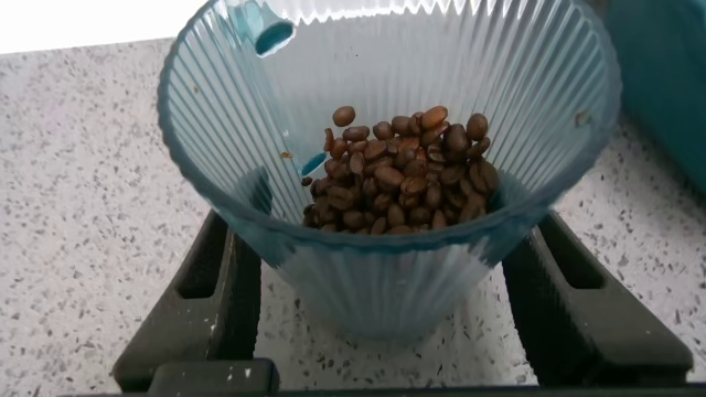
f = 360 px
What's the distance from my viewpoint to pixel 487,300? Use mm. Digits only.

147

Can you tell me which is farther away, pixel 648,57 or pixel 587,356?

pixel 648,57

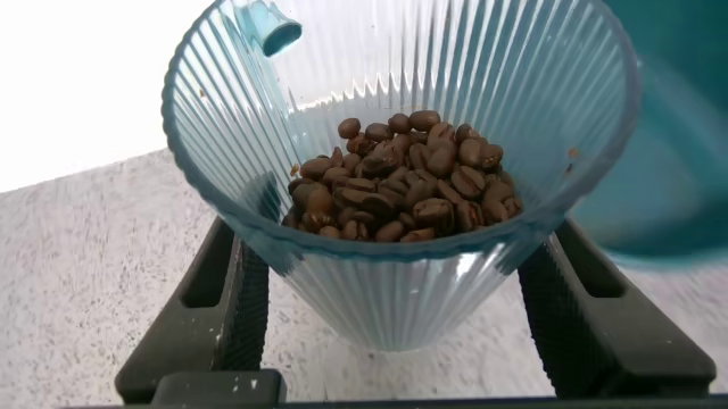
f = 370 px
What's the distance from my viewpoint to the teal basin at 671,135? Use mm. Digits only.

274

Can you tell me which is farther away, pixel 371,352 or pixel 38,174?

pixel 38,174

